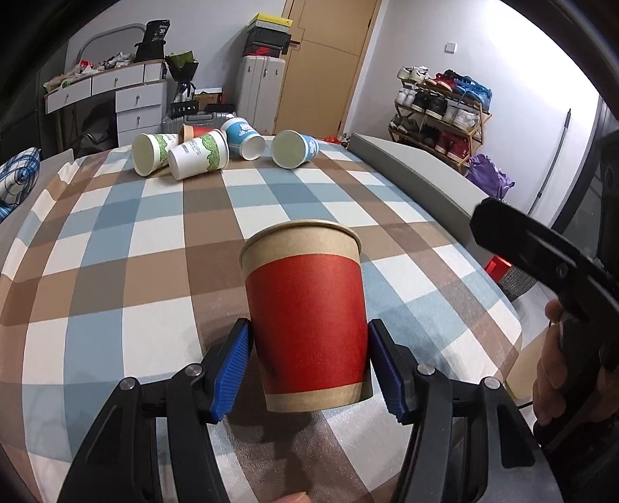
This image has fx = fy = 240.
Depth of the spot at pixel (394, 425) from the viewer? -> 0.137 meters.
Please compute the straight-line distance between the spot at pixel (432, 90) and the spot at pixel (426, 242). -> 1.472 meters.
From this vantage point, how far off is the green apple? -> I can't see the green apple here.
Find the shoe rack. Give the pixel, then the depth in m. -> (457, 129), 1.027 meters
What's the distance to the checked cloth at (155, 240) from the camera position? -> 0.214 meters.
